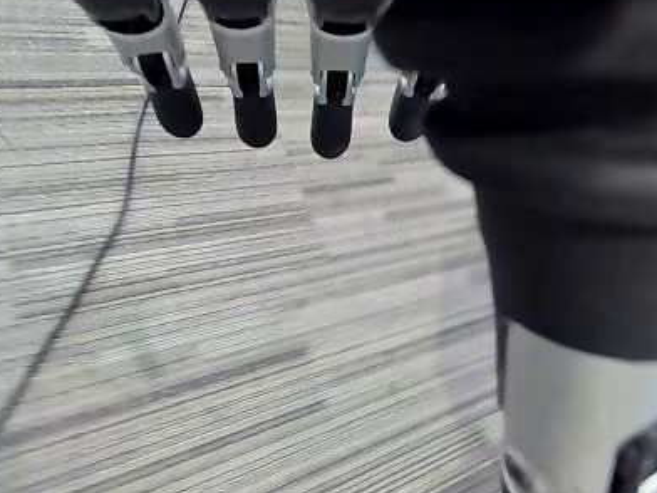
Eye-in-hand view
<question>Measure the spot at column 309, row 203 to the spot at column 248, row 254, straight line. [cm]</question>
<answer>12.6 centimeters</answer>
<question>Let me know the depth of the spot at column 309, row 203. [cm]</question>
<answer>73.1 centimeters</answer>
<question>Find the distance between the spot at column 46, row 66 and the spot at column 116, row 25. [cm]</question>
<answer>65.0 centimeters</answer>
